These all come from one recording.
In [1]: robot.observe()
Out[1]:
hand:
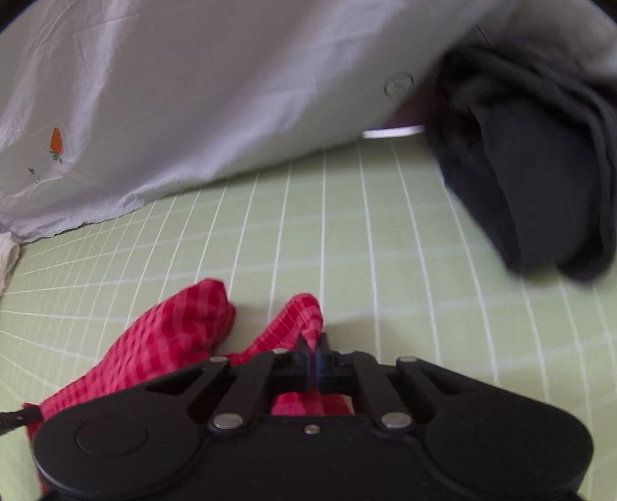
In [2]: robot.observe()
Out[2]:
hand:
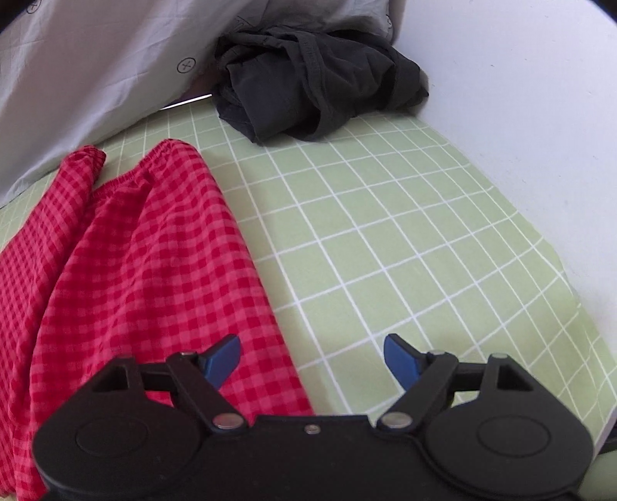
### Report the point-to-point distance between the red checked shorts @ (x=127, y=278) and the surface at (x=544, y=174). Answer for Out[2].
42.1 centimetres

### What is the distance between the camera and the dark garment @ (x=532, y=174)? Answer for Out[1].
15.5 centimetres

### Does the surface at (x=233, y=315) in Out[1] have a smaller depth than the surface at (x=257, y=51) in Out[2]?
yes

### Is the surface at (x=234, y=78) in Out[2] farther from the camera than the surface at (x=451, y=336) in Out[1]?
yes

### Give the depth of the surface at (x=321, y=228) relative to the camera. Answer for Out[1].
24.6 centimetres

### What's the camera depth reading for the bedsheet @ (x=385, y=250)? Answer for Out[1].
22.0 centimetres

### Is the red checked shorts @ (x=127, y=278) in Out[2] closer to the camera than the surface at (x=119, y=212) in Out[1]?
yes

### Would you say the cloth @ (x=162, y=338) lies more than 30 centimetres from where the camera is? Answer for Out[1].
no

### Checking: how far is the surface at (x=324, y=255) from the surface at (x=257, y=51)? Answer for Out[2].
30.5 centimetres

